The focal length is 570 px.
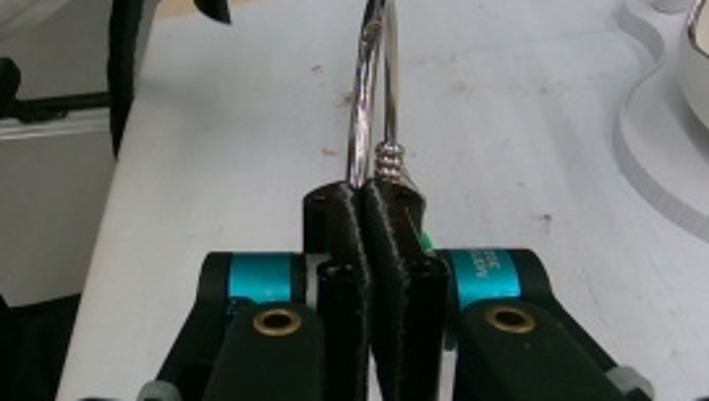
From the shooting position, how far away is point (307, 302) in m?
0.09

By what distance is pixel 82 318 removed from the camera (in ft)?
0.95

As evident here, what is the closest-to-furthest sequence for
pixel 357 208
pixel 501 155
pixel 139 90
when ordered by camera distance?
pixel 357 208
pixel 501 155
pixel 139 90

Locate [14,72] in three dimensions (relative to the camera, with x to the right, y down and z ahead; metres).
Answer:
(-0.264, -0.100, 0.417)

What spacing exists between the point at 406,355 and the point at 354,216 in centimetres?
3.4

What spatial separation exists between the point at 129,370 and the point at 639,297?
0.25m

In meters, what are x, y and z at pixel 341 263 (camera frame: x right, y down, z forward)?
(-0.002, 0.009, 0.086)

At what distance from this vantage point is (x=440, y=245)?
0.31 metres

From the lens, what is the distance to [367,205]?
119 mm

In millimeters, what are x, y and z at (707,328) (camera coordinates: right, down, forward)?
(156, 57, 267)

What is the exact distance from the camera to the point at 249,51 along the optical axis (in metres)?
0.47

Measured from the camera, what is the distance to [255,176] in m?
0.36

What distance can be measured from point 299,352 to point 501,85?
37.0cm

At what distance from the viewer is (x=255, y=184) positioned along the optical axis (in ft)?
1.16

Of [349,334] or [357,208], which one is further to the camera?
[357,208]

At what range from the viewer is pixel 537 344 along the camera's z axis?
0.07m

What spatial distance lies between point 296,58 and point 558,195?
228 millimetres

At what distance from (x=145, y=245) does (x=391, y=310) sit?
271 millimetres

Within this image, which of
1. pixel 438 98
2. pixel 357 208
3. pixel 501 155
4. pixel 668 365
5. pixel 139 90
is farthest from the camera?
pixel 139 90

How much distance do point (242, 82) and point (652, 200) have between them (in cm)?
28.5

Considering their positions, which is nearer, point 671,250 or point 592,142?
point 671,250

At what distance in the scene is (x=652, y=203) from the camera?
31.7cm

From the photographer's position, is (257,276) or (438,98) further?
(438,98)
